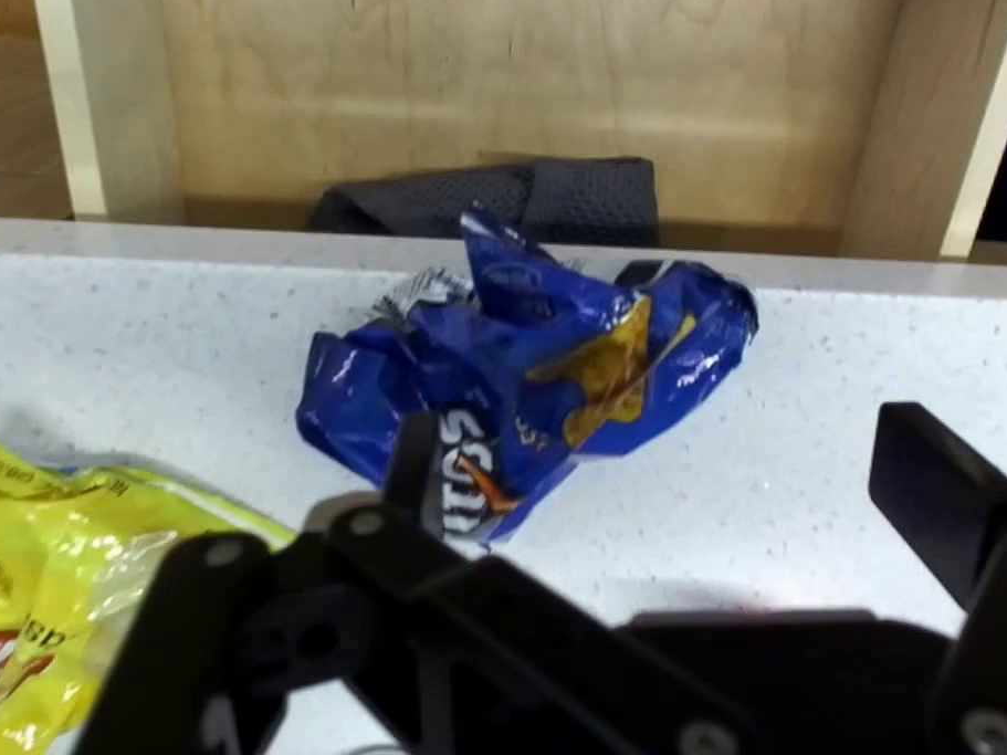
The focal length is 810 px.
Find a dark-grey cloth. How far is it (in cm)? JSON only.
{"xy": [570, 200], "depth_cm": 37.6}
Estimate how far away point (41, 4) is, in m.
0.294
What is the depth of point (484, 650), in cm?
8.6
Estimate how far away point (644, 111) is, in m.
0.394
